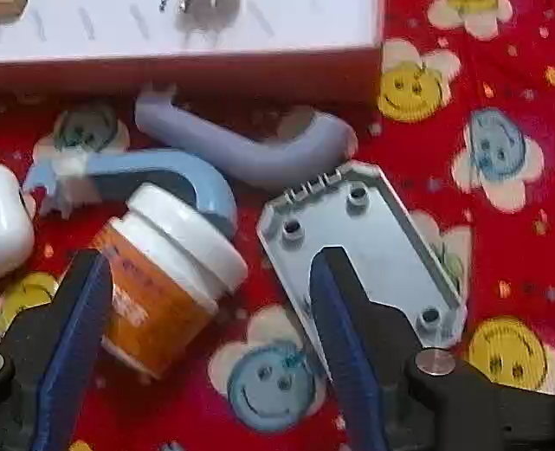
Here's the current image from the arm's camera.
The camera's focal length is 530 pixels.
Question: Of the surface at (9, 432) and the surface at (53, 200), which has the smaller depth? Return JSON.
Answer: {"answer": "surface at (9, 432)"}

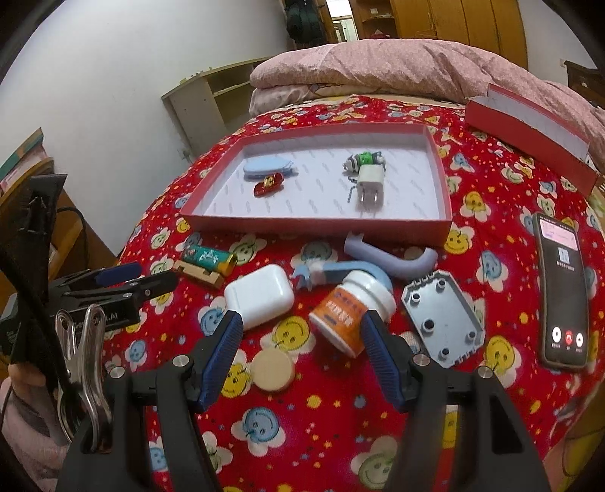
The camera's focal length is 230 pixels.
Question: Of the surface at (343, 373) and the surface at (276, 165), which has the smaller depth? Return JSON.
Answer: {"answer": "surface at (343, 373)"}

